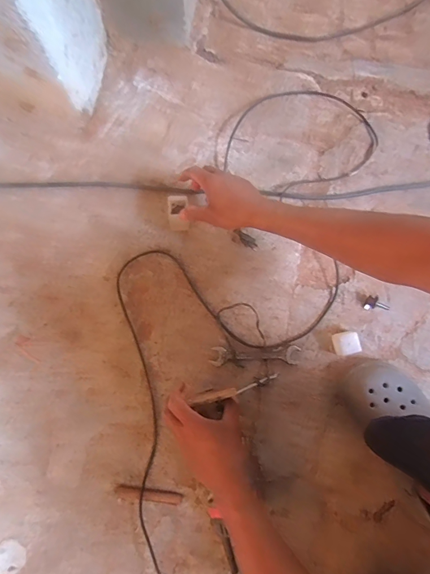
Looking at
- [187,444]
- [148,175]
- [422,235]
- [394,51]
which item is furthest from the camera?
[394,51]

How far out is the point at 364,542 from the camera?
0.542m

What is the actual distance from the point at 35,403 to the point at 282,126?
2.184ft

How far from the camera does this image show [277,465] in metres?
0.567

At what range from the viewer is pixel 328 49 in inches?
30.46

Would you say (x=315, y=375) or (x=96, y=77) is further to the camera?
(x=96, y=77)

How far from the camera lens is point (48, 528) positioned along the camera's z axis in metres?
0.550

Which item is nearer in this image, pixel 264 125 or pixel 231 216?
pixel 231 216

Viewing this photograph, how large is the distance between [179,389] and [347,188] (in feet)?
1.524

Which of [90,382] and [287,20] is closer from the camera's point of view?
[90,382]

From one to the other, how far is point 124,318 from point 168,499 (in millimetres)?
301

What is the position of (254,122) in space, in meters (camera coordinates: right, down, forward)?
(0.076, -0.315, 0.692)

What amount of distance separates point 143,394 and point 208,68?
0.627 meters

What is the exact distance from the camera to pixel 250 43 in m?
0.768

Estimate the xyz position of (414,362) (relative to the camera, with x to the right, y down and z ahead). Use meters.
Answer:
(0.337, 0.130, 0.599)

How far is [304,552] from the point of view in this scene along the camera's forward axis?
0.543m

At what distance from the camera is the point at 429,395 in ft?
1.944

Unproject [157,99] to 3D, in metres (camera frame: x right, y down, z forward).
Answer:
(-0.110, -0.358, 0.690)

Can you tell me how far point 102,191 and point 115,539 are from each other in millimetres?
586

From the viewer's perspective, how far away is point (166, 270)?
0.630 m

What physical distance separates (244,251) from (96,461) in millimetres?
431

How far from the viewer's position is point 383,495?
556 millimetres

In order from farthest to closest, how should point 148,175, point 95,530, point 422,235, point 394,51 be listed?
1. point 394,51
2. point 148,175
3. point 95,530
4. point 422,235
